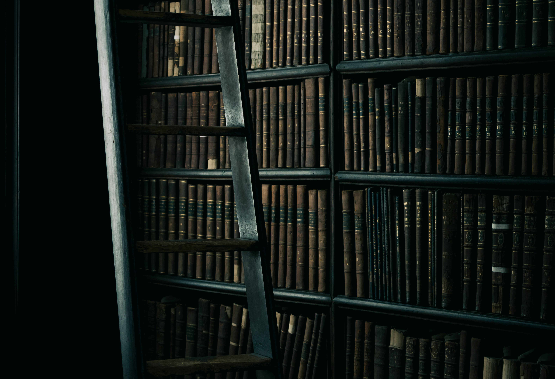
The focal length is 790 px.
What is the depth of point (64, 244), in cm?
239.1
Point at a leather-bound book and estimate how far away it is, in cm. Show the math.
Pixel: (529, 255)
Endpoints: (527, 317), (531, 196)
Apparent size = √((531 - 527)² + (317 - 196)²) = 121 px
Actual size ≈ 30.5 cm
Depth = focal length · actual size / apparent size = 790 · 30.5 / 121 = 199.1 cm
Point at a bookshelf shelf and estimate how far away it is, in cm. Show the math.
Pixel: (250, 76)
Endpoints: (137, 86), (328, 70)
Apparent size = √((328 - 137)² + (86 - 70)²) = 192 px
Actual size ≈ 56.5 cm
Depth = focal length · actual size / apparent size = 790 · 56.5 / 192 = 232.5 cm
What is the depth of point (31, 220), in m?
2.318
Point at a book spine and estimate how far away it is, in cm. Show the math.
Pixel: (500, 253)
Endpoints: (499, 312), (501, 196)
Apparent size = √((501 - 499)² + (312 - 196)²) = 116 px
Actual size ≈ 29.9 cm
Depth = focal length · actual size / apparent size = 790 · 29.9 / 116 = 203.6 cm
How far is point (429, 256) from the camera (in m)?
2.125
